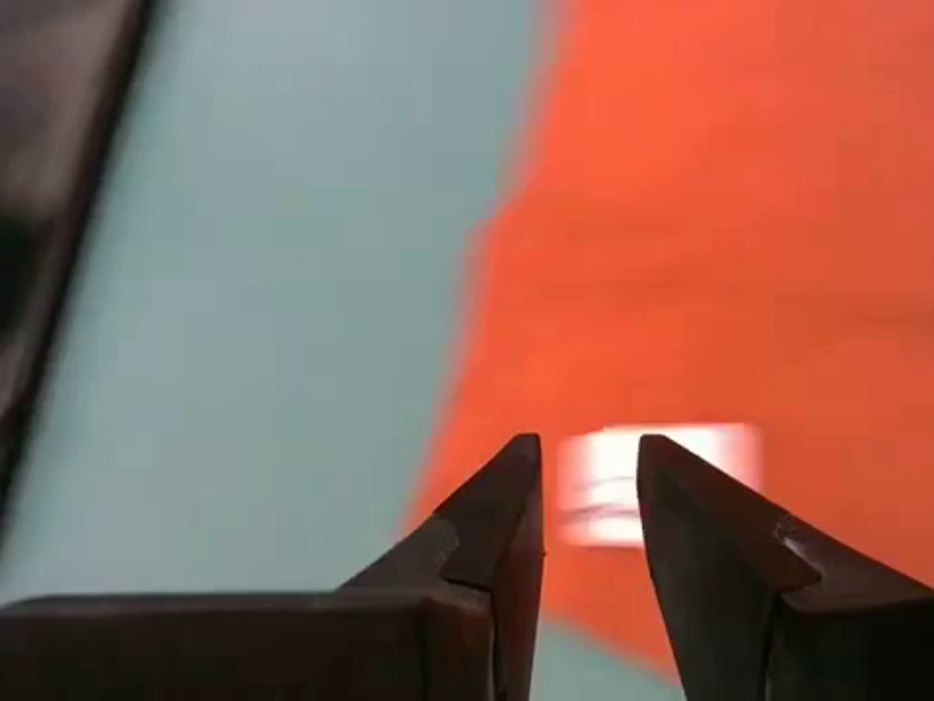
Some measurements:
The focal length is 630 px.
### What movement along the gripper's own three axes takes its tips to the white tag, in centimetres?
right: 1.2 / down: 6.2 / forward: 7.3

